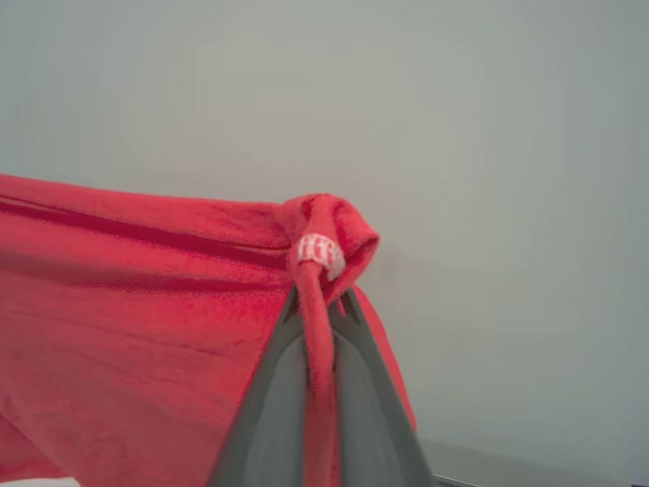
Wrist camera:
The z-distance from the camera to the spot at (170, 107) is 351 mm.
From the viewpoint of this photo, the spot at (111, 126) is 352 mm away.
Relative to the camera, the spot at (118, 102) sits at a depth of 353 mm.
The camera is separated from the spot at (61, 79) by 353 mm.
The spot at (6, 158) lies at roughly 330 mm from the camera.
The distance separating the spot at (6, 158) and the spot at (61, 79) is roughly 107 mm.
